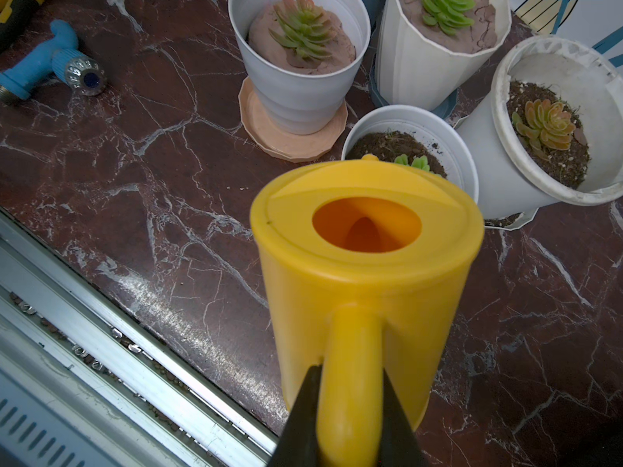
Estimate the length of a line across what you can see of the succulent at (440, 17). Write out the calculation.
Actual size ≈ 5.0 cm
Opposite edges: (422, 17), (468, 17)
Size in the image = 468 − 422 = 46 px
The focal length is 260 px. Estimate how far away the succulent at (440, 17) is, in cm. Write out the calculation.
Depth = focal length × actual size ÷ size in the image = 260 × 5.0 ÷ 46 = 28.3 cm
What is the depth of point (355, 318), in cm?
7.5
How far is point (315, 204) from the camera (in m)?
0.107
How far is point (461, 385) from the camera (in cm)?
32.6
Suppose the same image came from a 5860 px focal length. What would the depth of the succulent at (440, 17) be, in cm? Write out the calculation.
Depth = focal length × actual size ÷ size in the image = 5860 × 5.0 ÷ 46 = 637.0 cm
